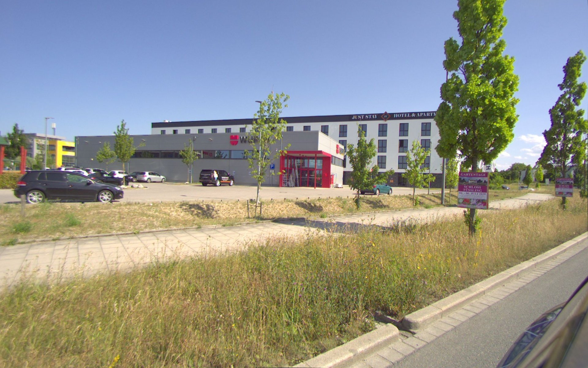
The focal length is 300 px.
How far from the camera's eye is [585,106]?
13.9 m

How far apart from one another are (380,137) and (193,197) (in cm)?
5042

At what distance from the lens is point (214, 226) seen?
312 inches

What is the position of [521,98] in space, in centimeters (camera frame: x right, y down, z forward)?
(528, -179, 693)

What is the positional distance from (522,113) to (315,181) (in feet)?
97.7

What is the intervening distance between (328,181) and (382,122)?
28.7m

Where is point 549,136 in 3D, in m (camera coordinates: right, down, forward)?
(12.61, -2.07, 14.78)

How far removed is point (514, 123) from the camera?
274 inches

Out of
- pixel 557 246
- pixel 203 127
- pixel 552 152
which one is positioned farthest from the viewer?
pixel 203 127

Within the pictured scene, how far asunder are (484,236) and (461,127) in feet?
9.13

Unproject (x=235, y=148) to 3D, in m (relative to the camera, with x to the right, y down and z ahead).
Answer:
(-7.19, -4.09, 40.24)

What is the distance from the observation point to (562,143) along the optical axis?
567 inches

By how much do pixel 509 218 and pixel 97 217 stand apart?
13005 millimetres

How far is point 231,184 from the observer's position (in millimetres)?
38217

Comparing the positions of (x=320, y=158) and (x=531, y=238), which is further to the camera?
(x=320, y=158)

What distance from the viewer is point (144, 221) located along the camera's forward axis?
8469mm

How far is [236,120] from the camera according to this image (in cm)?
7417

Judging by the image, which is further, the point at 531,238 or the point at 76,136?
the point at 76,136

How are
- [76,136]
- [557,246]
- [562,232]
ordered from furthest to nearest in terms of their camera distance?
[76,136], [562,232], [557,246]

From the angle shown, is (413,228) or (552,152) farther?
(552,152)

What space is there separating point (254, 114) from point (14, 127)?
36267mm

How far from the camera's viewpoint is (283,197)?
22115mm

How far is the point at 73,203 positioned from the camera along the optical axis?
13.4 metres
